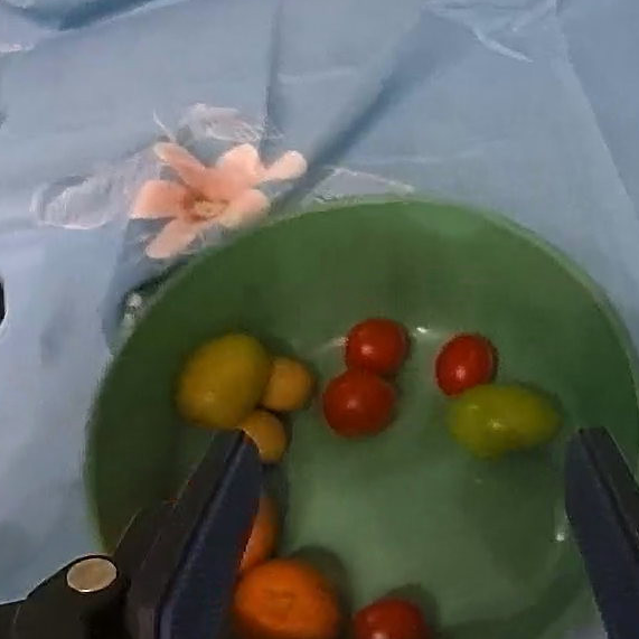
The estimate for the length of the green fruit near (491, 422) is 44 millimeters.
